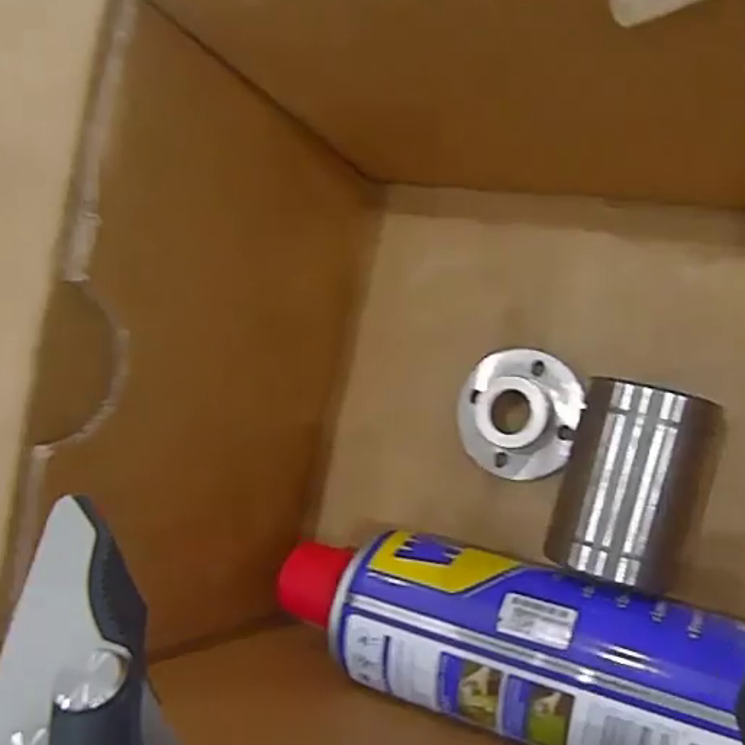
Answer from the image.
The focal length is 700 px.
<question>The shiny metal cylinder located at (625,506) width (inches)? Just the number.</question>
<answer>1.9</answer>
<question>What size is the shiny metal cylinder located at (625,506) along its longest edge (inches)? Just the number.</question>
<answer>2.8</answer>
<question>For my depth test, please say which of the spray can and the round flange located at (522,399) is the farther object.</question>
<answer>round flange</answer>
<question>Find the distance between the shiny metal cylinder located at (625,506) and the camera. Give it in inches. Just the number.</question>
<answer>9.5</answer>
